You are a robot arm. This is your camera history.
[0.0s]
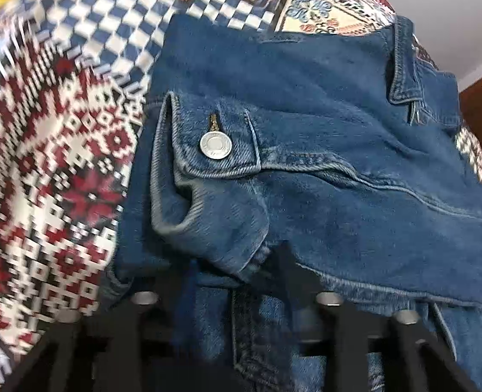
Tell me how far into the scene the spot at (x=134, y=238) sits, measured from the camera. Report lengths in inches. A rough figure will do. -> 5 inches.
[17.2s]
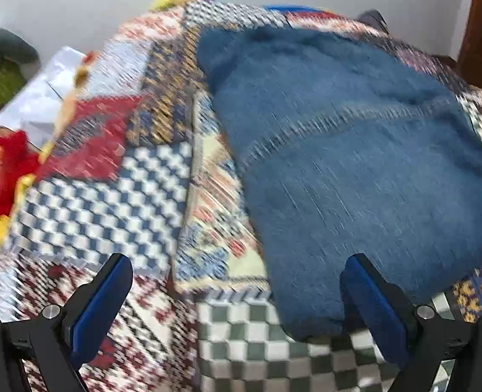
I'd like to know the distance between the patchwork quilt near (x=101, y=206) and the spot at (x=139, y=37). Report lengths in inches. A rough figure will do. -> 16 inches.
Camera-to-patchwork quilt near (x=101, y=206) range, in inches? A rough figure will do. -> 11 inches.
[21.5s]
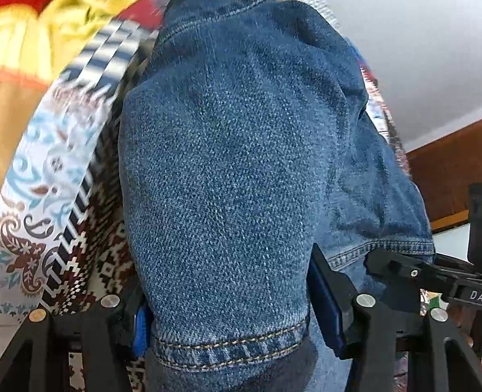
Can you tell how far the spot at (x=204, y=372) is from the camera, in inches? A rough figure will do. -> 2 inches.
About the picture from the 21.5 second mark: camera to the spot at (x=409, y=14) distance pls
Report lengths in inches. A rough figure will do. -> 41 inches.
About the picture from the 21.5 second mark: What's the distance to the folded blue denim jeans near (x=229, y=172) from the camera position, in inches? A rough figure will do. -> 3 inches.
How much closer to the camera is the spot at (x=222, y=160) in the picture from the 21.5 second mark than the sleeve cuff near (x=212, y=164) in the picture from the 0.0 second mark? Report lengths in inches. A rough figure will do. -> 2 inches.
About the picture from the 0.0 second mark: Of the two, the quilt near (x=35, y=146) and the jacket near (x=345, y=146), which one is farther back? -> The jacket.
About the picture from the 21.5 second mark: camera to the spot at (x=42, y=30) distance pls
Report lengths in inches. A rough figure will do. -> 5 inches.
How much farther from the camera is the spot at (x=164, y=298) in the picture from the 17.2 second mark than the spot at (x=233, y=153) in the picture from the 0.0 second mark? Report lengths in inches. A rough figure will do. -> 4 inches.
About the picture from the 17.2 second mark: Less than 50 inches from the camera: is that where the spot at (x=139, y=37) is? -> Yes.
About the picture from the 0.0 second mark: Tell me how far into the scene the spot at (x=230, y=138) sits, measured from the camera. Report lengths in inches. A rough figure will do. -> 5 inches.
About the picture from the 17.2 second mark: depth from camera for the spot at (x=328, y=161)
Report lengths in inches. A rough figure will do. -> 6 inches.
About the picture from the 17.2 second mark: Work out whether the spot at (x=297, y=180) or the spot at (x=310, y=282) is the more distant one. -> The spot at (x=297, y=180).
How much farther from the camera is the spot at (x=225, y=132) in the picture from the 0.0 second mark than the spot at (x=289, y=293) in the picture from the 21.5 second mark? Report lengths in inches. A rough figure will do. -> 3 inches.
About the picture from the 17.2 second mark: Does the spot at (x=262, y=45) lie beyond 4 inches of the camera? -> Yes.
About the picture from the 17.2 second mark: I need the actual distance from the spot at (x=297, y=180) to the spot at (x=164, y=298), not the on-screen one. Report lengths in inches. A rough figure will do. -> 7 inches.
